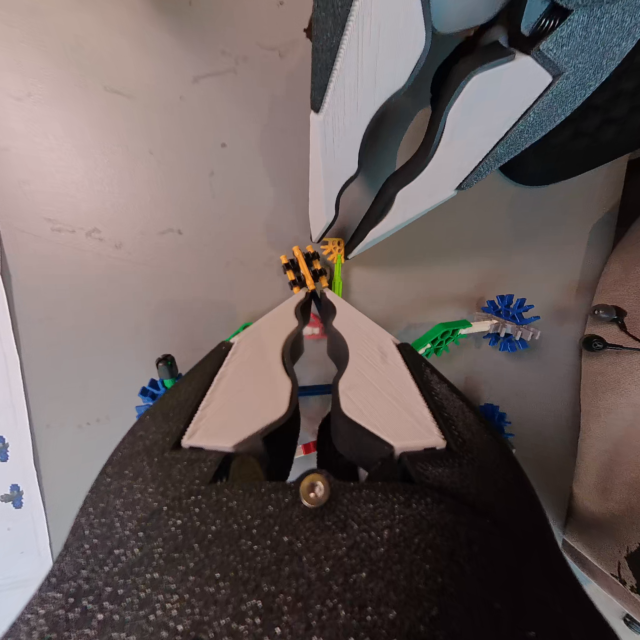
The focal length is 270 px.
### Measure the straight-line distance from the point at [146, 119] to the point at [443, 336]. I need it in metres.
Roughly 0.205 metres.

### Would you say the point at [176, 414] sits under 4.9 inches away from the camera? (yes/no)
Yes.

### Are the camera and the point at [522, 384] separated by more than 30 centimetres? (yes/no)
No.

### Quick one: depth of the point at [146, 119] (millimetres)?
Roughly 141 millimetres.

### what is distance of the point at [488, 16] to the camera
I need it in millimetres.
Roughly 92 millimetres.

